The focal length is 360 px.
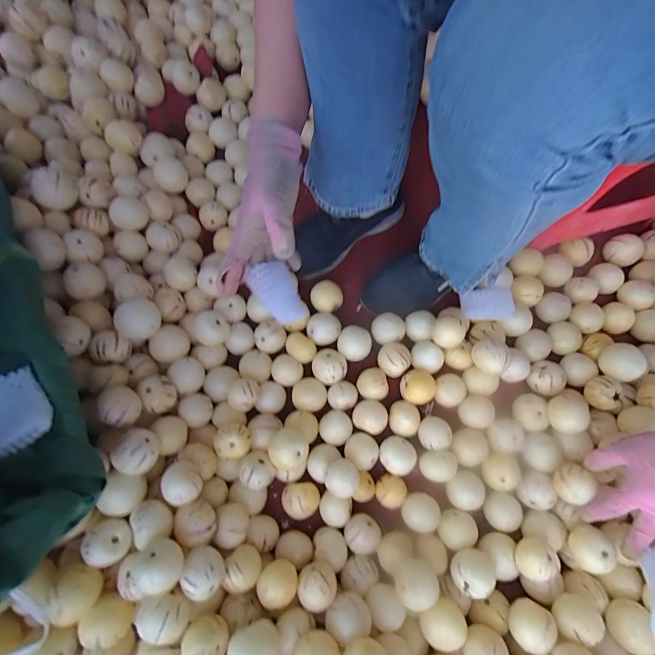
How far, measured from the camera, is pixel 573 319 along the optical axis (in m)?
0.559

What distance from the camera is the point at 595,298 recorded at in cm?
56.3

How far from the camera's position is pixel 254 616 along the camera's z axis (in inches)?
16.68

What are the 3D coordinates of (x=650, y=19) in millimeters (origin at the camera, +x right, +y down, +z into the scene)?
(134, -128, 151)

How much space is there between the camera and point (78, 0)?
0.683 metres

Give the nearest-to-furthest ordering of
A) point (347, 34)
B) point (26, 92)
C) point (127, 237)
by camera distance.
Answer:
point (347, 34), point (127, 237), point (26, 92)

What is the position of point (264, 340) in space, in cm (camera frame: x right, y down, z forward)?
(-9.4, 1.9, 54.7)

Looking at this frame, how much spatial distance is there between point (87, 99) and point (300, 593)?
2.582 feet

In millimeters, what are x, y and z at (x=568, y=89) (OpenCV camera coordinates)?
(109, -107, 164)

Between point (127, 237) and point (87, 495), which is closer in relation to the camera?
point (87, 495)

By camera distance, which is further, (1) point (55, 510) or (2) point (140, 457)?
(2) point (140, 457)

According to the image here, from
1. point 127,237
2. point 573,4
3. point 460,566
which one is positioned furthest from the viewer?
point 127,237

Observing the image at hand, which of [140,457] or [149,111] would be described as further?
[149,111]

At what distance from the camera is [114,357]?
1.545ft

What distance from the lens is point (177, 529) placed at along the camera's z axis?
425mm

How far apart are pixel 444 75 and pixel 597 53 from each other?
67mm

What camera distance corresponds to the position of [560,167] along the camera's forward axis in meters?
0.193

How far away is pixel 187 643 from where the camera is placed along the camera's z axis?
0.383m

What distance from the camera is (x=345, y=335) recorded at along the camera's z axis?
0.553 metres

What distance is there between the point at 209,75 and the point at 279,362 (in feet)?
1.821

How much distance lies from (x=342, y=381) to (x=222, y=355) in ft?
0.607

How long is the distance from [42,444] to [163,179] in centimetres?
43.4

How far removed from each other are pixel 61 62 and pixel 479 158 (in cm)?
80.3
